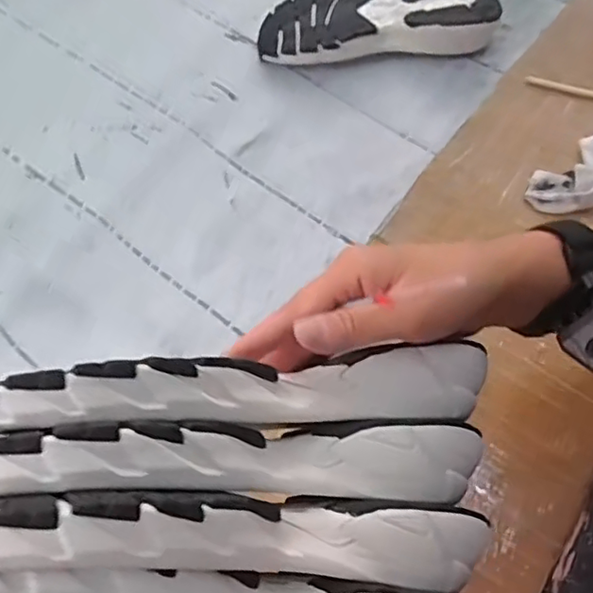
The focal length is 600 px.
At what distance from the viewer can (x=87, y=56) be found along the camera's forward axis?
29.17 inches

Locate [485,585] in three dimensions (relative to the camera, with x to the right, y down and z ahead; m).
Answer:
(0.125, 0.194, 0.368)

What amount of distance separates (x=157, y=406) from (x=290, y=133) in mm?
452

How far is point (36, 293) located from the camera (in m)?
0.60

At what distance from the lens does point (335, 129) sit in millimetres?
628

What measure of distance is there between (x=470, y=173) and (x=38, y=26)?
0.53 metres

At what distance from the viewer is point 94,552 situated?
19.6 cm

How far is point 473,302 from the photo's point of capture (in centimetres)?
28.2

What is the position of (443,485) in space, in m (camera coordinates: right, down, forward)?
(0.072, 0.094, 0.281)

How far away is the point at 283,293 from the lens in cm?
55.4

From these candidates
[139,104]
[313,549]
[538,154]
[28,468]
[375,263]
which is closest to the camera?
[28,468]

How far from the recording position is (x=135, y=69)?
0.72 metres

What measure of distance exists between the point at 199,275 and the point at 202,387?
34.7 cm

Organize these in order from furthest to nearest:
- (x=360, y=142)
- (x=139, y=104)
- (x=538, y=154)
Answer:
(x=139, y=104)
(x=360, y=142)
(x=538, y=154)

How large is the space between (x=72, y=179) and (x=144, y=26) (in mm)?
207

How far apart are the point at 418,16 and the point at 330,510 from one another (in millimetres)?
542

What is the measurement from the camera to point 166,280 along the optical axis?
1.915 feet

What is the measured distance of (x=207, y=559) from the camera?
8.46 inches

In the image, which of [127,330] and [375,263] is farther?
[127,330]

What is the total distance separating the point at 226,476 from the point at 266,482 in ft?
0.07

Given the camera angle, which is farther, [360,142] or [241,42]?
[241,42]

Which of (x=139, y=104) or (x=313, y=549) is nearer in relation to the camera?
(x=313, y=549)

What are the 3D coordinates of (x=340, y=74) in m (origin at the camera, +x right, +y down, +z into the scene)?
(0.051, -0.227, 0.661)
